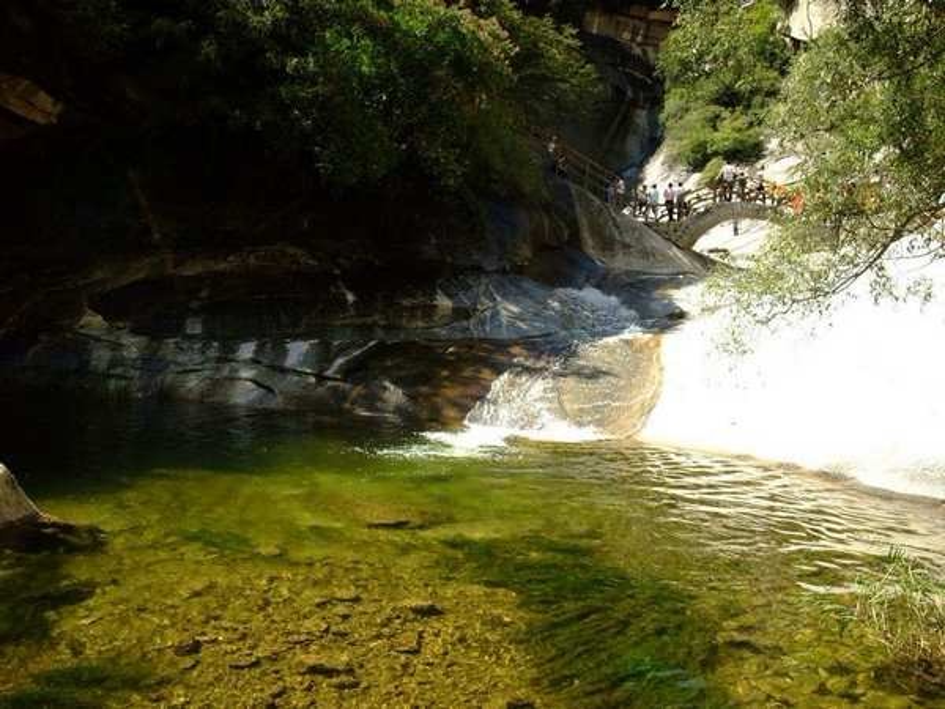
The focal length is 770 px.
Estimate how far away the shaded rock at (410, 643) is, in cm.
502.0
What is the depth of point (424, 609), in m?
5.55
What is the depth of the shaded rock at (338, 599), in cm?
566.4
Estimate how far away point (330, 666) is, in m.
4.66
